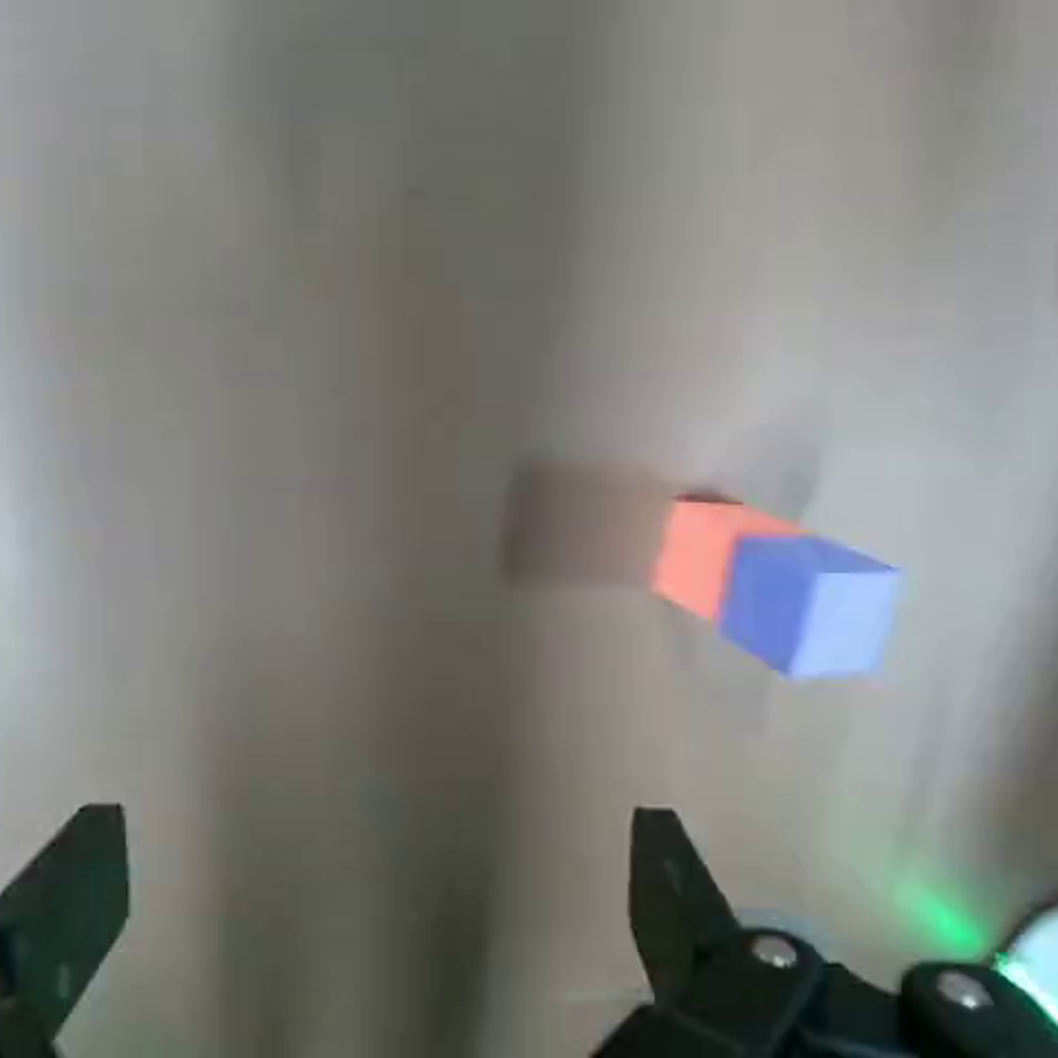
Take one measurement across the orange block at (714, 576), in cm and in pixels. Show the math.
Actual size ≈ 7.5 cm
Edge pixels: (699, 616), (744, 505)
Apparent size = √((744 − 699)² + (616 − 505)²) = 120 px
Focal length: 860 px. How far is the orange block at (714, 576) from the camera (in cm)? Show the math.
Distance from the camera = focal length × actual size ÷ apparent size = 860 × 7.5 ÷ 120 = 53.8 cm
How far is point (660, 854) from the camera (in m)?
0.12
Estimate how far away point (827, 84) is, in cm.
47.7
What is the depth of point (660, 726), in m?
0.59
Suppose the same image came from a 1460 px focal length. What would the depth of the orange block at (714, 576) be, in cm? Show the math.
Distance from the camera = focal length × actual size ÷ apparent size = 1460 × 7.5 ÷ 120 = 91.2 cm
